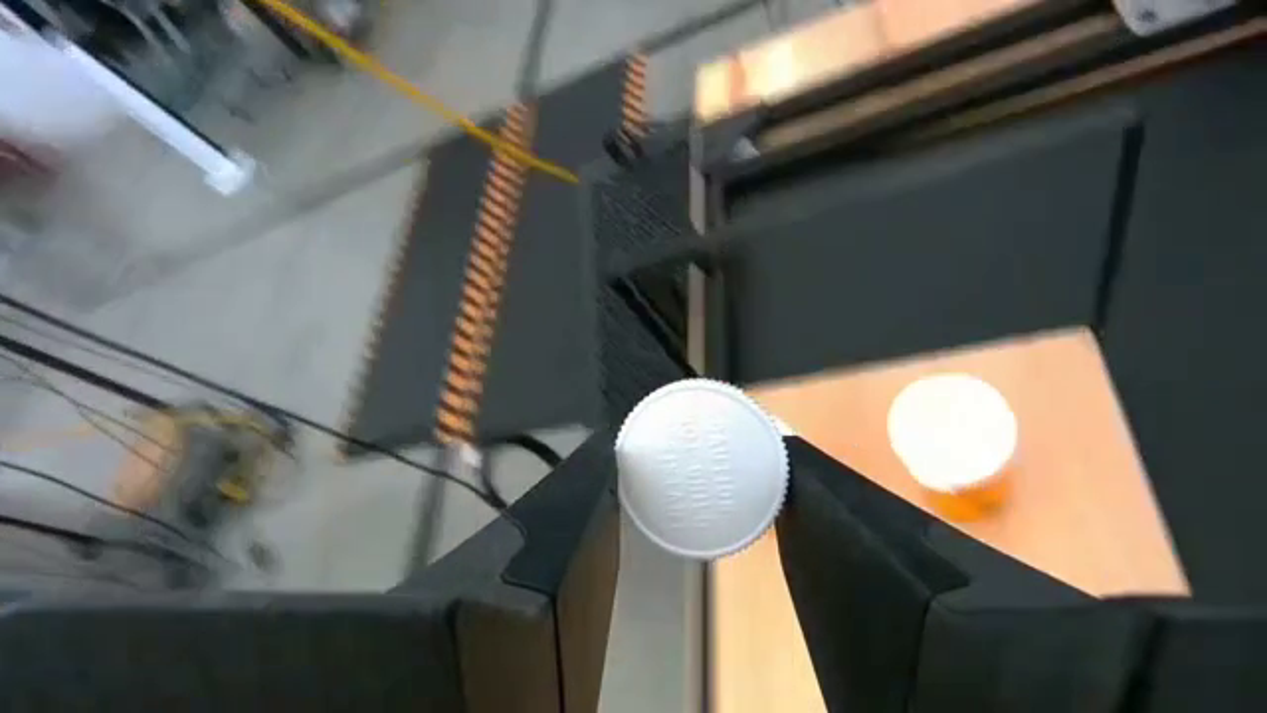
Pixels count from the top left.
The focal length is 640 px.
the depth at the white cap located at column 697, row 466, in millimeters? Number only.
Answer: 95
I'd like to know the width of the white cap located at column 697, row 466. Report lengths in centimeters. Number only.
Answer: 2.7
